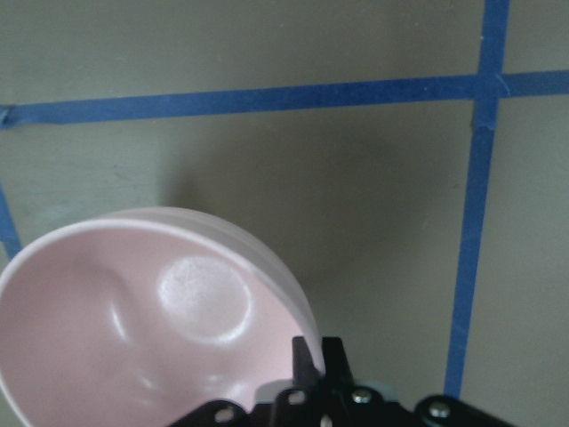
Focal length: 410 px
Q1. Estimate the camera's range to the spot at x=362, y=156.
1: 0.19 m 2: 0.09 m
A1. 1

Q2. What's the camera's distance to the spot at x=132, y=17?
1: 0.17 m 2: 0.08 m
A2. 1

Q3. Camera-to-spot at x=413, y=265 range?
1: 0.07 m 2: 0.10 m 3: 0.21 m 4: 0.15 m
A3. 3

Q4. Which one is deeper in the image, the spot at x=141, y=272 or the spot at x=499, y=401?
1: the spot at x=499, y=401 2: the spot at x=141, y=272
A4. 1

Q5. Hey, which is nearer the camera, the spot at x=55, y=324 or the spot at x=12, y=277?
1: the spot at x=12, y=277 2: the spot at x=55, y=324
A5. 1

